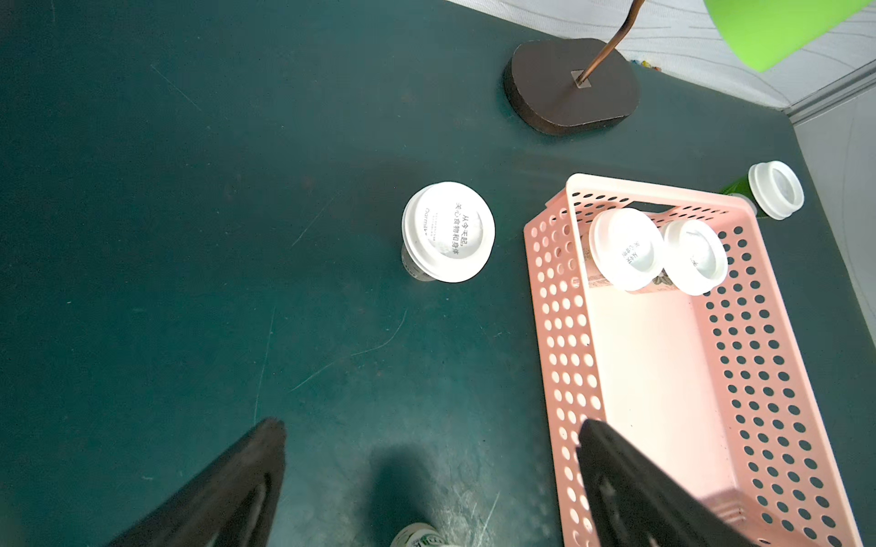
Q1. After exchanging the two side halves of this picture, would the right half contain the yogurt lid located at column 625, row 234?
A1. no

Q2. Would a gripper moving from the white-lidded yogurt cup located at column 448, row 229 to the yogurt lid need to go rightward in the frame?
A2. yes

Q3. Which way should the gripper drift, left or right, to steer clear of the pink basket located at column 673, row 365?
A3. left

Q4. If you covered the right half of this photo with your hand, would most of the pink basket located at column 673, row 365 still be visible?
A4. no

